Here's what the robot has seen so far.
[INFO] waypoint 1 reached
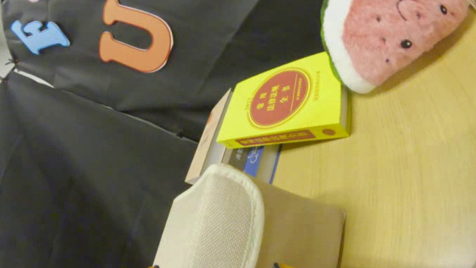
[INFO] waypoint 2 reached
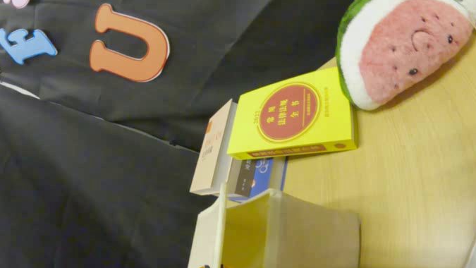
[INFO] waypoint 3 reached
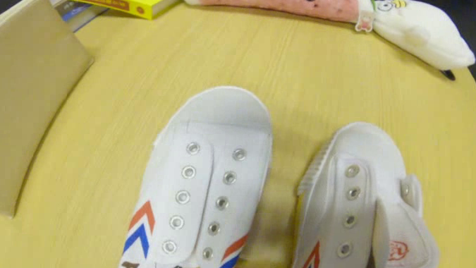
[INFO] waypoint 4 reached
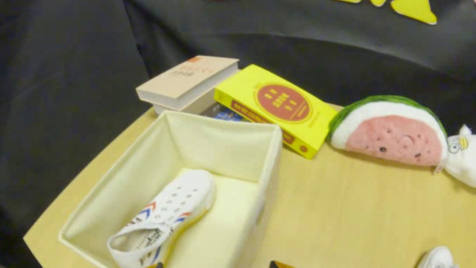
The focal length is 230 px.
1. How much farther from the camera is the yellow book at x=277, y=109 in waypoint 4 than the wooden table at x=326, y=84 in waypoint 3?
250mm
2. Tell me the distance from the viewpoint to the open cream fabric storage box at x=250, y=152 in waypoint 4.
346mm
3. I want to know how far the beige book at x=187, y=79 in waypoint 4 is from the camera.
581mm
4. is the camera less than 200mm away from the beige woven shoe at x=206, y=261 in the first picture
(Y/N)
Y
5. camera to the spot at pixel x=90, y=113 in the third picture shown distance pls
216mm
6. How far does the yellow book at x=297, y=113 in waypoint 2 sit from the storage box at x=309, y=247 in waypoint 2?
287mm
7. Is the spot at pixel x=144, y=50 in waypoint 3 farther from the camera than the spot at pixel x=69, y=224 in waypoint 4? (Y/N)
Y
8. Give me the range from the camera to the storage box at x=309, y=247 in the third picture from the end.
195mm
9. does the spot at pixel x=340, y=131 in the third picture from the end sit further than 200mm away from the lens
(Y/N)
Y
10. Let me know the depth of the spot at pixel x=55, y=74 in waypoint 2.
758mm
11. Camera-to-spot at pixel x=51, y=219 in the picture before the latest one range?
151mm
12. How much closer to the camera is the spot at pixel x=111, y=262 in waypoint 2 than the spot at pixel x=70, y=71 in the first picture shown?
116mm
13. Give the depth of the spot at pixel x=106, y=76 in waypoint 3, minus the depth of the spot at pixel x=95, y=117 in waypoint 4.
-556mm
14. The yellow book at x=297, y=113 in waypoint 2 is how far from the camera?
420mm
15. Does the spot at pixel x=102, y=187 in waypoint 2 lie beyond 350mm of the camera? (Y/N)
Y
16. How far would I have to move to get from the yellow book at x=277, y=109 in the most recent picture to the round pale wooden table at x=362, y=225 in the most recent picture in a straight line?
321mm
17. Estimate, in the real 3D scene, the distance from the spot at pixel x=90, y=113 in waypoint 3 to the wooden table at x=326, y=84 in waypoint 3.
269mm
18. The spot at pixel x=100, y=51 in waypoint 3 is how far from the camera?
275mm
